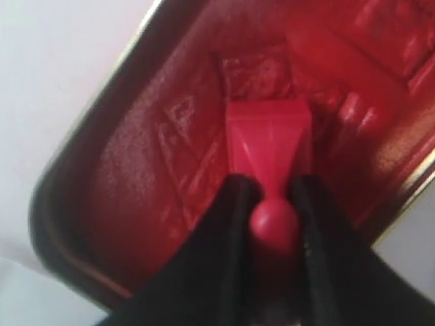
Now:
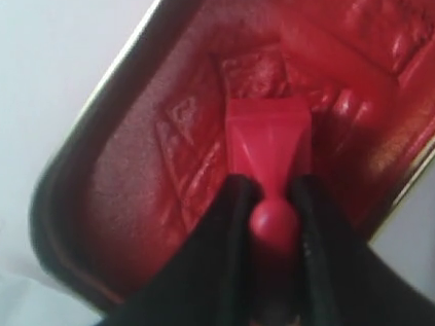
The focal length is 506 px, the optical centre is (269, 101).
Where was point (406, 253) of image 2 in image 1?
[415, 246]
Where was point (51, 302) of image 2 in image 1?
[36, 286]
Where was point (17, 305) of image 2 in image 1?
[0, 288]
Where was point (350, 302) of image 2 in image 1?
on the gripper
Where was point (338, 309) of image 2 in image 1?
on the gripper
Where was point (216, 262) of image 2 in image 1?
on the gripper
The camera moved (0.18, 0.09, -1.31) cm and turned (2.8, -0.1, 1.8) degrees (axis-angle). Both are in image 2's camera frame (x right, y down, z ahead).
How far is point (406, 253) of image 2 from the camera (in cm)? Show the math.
Match in image 1: (415, 246)
Lens distortion: small
Without the rotation = (415, 246) rotated by (-2.8, 0.1, -1.8) degrees = (423, 268)
Parallax in x = 423 - 406 = 17 px
Pixels from centre = 423 - 269 = 154 px
Depth = (focal length * move right - pixels from centre * move ahead) / parallax = (506 * 0.18 - 154 * (-1.31)) / 17 = (91.08 - (-201.74)) / 17 = 292.82 / 17 = 17.2 cm
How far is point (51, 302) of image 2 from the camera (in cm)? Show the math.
Match in image 1: (36, 286)
Lens distortion: small
Without the rotation = (36, 286) rotated by (-2.8, 0.1, -1.8) degrees = (39, 322)
Parallax in y = 322 - 302 = 20 px
Pixels from centre = 322 - 101 = 221 px
Depth = (focal length * move down - pixels from centre * move ahead) / parallax = (506 * 0.09 - 221 * (-1.31)) / 20 = (45.54 - (-289.51)) / 20 = 335.05 / 20 = 16.8 cm
